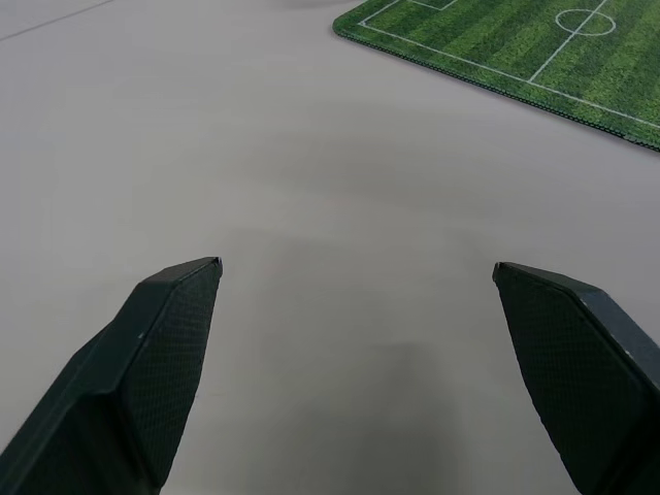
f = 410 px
Along the viewing direction, how far away is the surface at [277, 432] (cm)? Round it. Answer in JSON.
Answer:
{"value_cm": 10}
How far is the surface at [562, 385] from me, looking through this camera (cm)? Round it. Answer in JSON.
Answer:
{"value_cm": 7}
depth of the surface at [605, 368]
Measure in cm. Round it. Answer in JSON.
Answer:
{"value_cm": 6}
